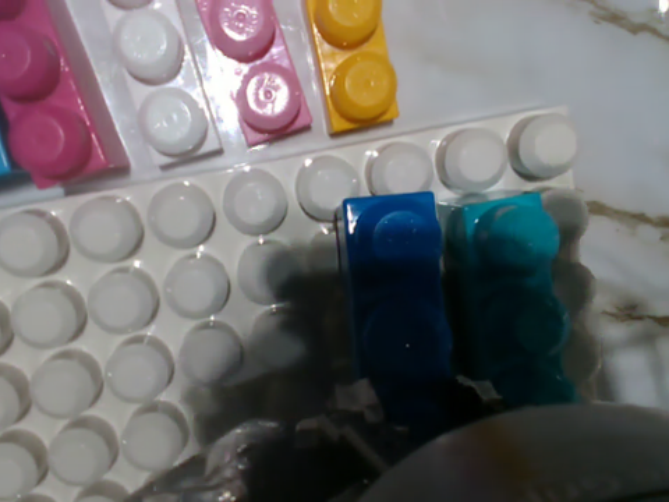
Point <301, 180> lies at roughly 27cm from the camera.
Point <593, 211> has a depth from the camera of 32cm.
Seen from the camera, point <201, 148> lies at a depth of 27cm.
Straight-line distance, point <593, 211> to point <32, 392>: 27cm.
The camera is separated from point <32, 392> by 26cm.
